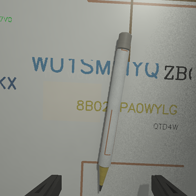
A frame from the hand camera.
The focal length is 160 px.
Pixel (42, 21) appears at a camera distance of 121 mm.
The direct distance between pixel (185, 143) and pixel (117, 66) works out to 80 mm.
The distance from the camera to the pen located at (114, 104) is 112 mm.
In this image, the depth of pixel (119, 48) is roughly 111 mm.
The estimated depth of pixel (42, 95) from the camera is 125 mm.
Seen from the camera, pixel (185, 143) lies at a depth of 121 mm.
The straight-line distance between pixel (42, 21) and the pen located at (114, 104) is 81 mm.
